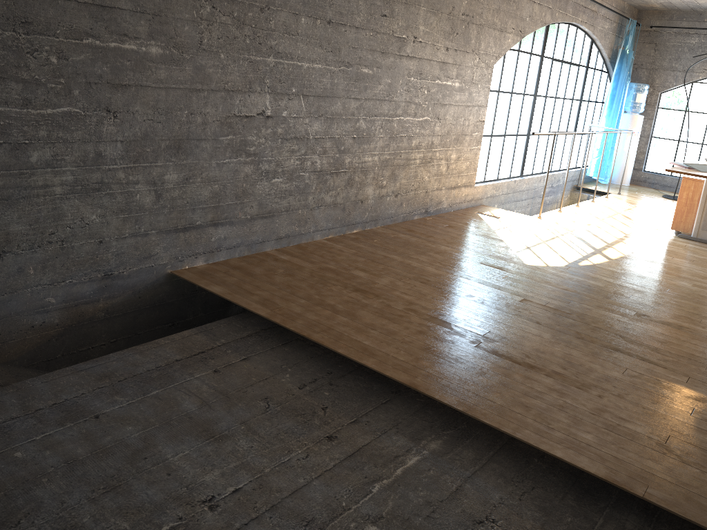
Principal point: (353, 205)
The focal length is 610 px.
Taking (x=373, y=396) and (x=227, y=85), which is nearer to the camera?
(x=373, y=396)

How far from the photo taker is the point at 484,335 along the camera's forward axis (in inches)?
117

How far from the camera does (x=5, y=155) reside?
99.7 inches

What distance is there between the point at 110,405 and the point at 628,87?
338 inches

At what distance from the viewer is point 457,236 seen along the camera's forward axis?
4822 millimetres

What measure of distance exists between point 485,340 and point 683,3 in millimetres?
6972

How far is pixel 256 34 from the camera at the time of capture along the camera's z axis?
3.43m

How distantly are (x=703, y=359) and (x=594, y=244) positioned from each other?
2163 mm

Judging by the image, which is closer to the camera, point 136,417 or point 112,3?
point 136,417

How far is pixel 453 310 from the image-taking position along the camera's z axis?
10.7 feet

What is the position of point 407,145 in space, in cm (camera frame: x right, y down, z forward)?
(44, -49, 489)

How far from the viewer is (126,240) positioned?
3.07m

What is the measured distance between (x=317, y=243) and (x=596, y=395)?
2145 mm

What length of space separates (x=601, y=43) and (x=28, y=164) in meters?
7.31

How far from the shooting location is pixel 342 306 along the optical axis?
3125 mm

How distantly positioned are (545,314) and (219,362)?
180 centimetres

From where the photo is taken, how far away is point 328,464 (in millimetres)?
1988

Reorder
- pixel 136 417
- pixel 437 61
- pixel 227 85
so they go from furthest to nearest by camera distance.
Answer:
pixel 437 61 > pixel 227 85 > pixel 136 417

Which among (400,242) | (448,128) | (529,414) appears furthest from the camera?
(448,128)

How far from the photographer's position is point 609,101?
842 cm

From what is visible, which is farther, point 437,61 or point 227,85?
point 437,61

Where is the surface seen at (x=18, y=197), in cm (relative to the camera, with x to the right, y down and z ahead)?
(-143, -3, 261)

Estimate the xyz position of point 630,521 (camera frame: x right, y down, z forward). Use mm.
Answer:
(858, 977, 1886)
